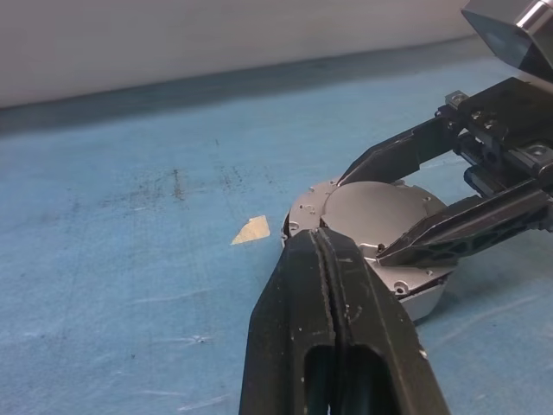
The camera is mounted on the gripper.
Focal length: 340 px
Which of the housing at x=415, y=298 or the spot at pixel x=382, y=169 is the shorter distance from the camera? the housing at x=415, y=298
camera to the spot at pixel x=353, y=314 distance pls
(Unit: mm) approx. 64 mm
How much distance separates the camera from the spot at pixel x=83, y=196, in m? approx. 0.293 m
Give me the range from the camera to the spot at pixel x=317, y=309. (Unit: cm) approx. 6.5 cm
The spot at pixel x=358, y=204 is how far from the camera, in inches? approx. 7.3 in
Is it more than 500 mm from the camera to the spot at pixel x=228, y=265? nope
